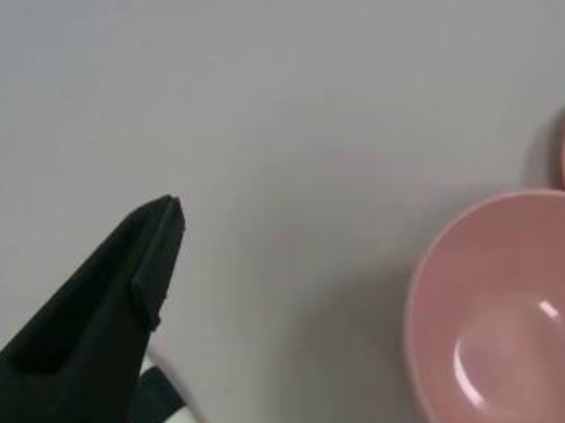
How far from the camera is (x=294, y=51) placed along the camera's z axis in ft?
1.297

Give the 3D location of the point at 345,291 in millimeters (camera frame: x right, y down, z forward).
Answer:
(38, 48, 317)

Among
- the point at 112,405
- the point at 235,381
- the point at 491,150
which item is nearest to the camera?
the point at 112,405

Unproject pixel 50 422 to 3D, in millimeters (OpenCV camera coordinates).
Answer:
(-31, 29, 75)

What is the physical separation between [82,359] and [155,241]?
0.114ft

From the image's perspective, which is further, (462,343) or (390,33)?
(390,33)

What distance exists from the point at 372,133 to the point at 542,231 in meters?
0.135

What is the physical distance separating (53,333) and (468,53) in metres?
0.380

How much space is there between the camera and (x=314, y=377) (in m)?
0.295

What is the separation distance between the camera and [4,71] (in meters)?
0.384

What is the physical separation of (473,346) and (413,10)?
261 millimetres

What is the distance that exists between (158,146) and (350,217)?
0.429ft

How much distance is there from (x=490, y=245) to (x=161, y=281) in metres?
0.214

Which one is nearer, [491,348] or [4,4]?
[491,348]

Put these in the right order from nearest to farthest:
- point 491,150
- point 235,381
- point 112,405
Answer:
point 112,405 → point 235,381 → point 491,150

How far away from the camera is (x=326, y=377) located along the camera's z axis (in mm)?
295

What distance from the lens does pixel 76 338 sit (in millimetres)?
93

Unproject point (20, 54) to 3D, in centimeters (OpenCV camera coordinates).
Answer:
(-17.3, -10.4, 39.0)

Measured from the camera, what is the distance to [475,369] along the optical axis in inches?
11.52

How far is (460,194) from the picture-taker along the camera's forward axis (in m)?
0.346

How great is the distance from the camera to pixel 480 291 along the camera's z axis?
29.5 centimetres

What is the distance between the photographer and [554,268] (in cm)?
28.6

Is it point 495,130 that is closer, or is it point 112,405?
point 112,405
